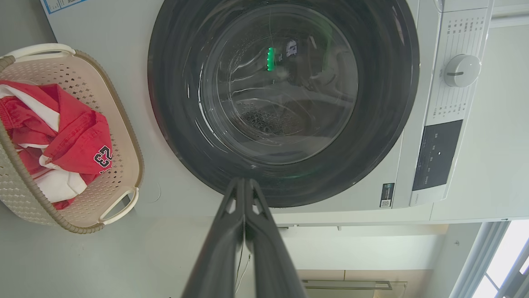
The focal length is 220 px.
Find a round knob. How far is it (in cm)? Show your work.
Pixel: (461, 70)
Edges: (445, 67), (478, 74)
Size in the image = sqrt((478 - 445)**2 + (74 - 67)**2) = 34 px
Real size ~ 5.7 cm
Depth = focal length * real size / size in the image = 220 * 5.7 / 34 = 36.9 cm
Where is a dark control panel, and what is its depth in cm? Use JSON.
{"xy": [437, 154], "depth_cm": 44.8}
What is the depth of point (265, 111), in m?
0.498
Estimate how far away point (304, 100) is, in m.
0.468
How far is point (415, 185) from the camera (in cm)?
48.3
